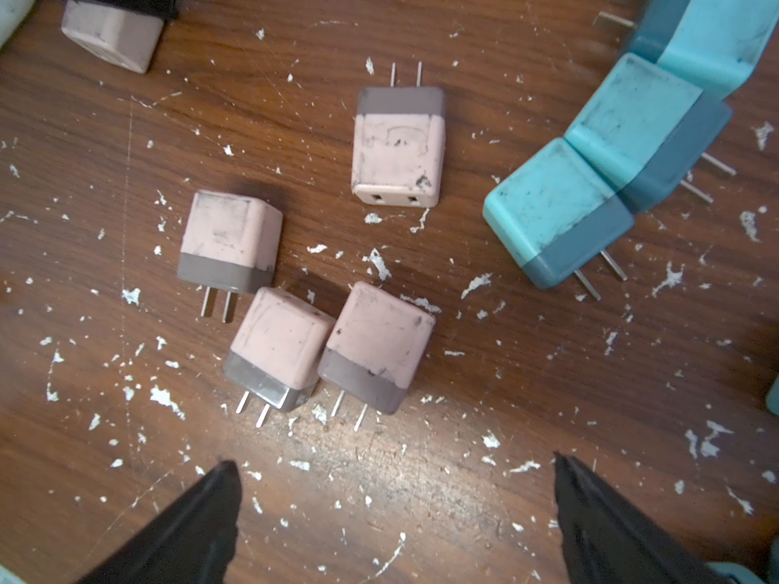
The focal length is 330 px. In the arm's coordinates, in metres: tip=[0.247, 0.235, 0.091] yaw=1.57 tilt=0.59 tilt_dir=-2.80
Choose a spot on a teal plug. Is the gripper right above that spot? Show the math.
Teal plug: at (554, 213)
Going straight down, the gripper lands at: (416, 414)
Offset right in the picture: about 0.060 m
Offset up in the picture: about 0.085 m
Picture right, in the arm's axes = (cos(yaw), sin(yaw)) = (cos(1.57), sin(1.57)) = (0.001, 1.000)
Picture up, in the arm's axes = (-sin(yaw), cos(yaw)) = (-1.000, 0.001)
Move = offset right * picture right + offset up * picture up = 0.060 * (0.001, 1.000) + 0.085 * (-1.000, 0.001) = (-0.085, 0.060) m
Goal = tip + move = (0.247, 0.235) + (-0.085, 0.060) = (0.162, 0.295) m
Length of the move = sqrt((-0.085)^2 + 0.060^2) = 0.104 m
Lined up (within 0.02 m)? 0.104 >= 0.02, so no
